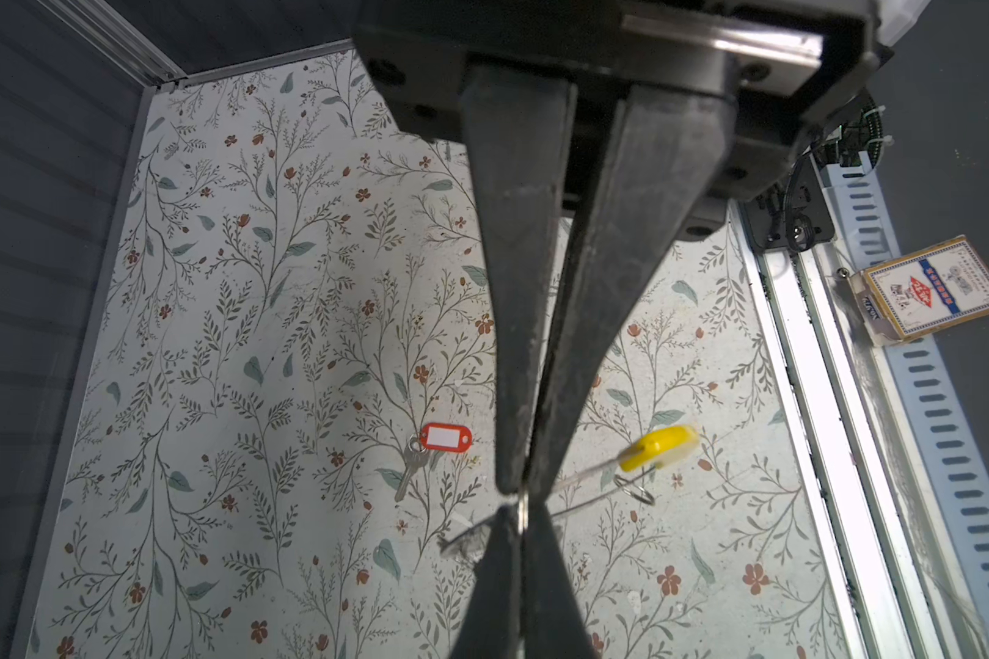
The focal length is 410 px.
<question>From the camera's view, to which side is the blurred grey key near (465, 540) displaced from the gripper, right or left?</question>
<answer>Left</answer>
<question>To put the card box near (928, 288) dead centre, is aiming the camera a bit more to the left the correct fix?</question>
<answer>No</answer>
